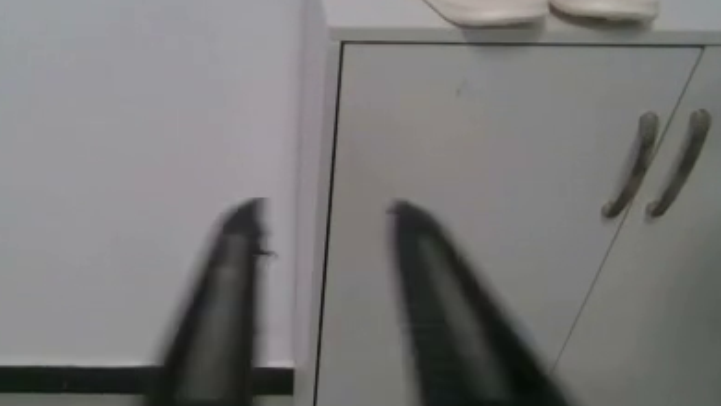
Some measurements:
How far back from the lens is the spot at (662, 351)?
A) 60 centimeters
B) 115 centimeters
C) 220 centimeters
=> A
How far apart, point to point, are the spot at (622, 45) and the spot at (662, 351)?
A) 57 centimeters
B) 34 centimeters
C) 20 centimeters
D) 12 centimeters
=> B
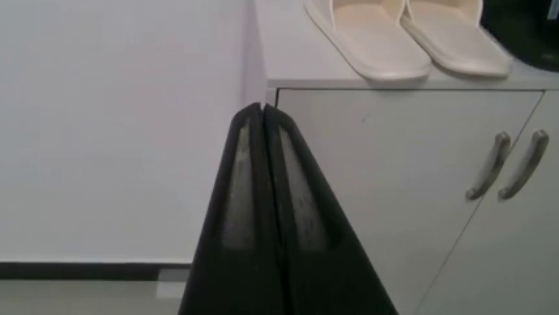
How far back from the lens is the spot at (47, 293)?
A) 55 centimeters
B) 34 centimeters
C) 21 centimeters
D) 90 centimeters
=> D
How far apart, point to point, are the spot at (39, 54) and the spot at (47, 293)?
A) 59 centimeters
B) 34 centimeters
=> A
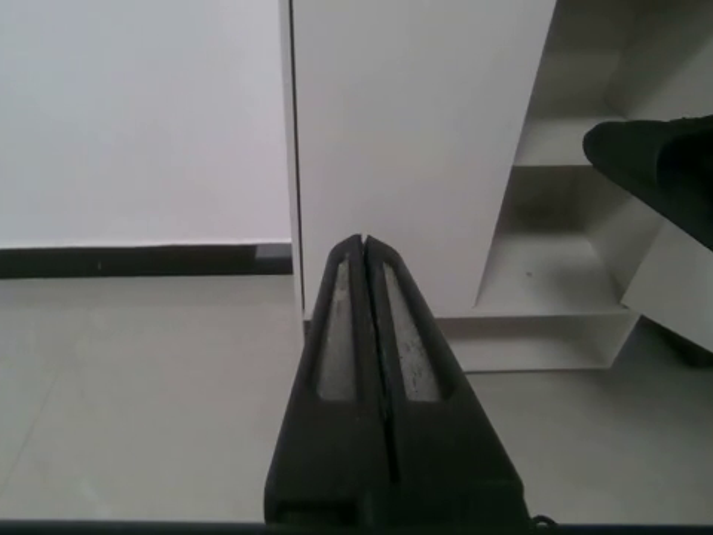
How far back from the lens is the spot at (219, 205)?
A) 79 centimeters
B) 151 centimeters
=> A
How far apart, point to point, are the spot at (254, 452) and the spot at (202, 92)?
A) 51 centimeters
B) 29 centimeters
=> A
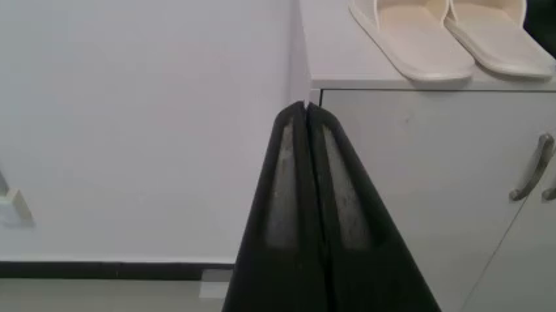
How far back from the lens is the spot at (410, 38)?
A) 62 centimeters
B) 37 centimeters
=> B
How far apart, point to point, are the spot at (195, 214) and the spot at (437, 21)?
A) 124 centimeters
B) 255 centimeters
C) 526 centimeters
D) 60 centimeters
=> D
